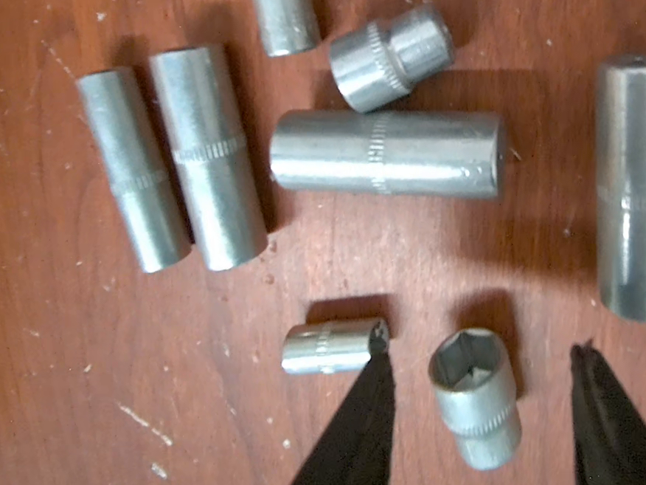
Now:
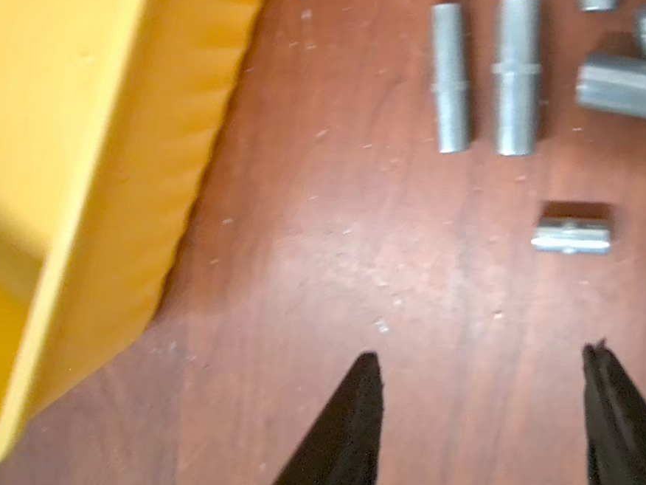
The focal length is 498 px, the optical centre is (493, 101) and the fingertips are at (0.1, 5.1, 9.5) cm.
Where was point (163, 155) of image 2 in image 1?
out of view
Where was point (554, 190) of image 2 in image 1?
[314, 287]
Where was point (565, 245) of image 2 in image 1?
[321, 364]
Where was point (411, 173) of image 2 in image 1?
[139, 289]
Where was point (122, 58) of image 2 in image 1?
out of view
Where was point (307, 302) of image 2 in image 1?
[69, 454]
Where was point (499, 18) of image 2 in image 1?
[161, 88]
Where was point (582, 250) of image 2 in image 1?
[342, 368]
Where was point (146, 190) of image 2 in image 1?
out of view
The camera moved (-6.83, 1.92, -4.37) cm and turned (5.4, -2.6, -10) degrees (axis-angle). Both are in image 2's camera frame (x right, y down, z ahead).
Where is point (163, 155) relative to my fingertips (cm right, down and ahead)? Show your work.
Match in image 1: out of view, so can't triangulate
Depth ≈ 16.4 cm
Right of the camera = (x − centre x) × depth ÷ focal length = (163 − 493) × 16.4 ÷ 498 = -10.9 cm
Down from the camera = (y − centre y) × depth ÷ focal length = (155 − 101) × 16.4 ÷ 498 = 1.8 cm
Offset = (right, down, depth) − fingertips = (-10.9, 1.8, 16.4) − (0.1, 5.1, 9.5) = (-11.0, -3.3, 6.9) cm
Would the fingertips close on that exact spot? no
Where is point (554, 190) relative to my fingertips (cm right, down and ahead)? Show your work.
Match in image 1: (314, 287)
Lens distortion: small
With the camera's turn undone = (314, 287) rotated by (-5.4, 2.6, 10) degrees = (299, 305)
Shift in x = 299 − 554 = -255 px
Pixels from centre = 299 − 493 = -194 px
Depth = (focal length × move right − pixels from centre × move ahead) ÷ shift = (498 × (-6.83) − (-194) × (-4.37)) ÷ (-255) = (-3401.34 − 847.78) ÷ (-255) = -4249.12 ÷ (-255) = 16.7 cm
Right of the camera ≈ 2.0 cm
Down from the camera ≈ 2.8 cm
Offset = (right, down, depth) − fingertips = (2.0, 2.8, 16.7) − (0.1, 5.1, 9.5) = (1.9, -2.3, 7.2) cm
Would the fingertips close on that exact spot? no
